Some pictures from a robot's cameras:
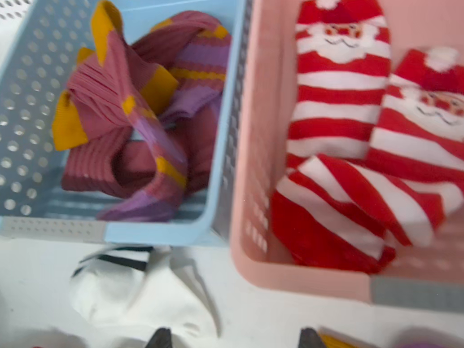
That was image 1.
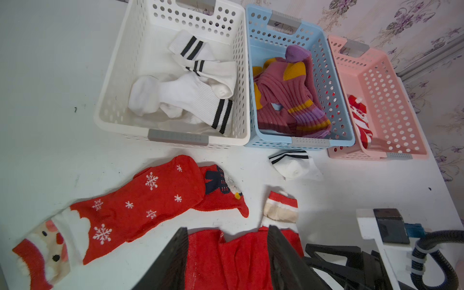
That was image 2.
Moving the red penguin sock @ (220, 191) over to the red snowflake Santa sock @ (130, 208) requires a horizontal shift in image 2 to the left.
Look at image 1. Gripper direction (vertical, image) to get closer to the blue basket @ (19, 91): up.
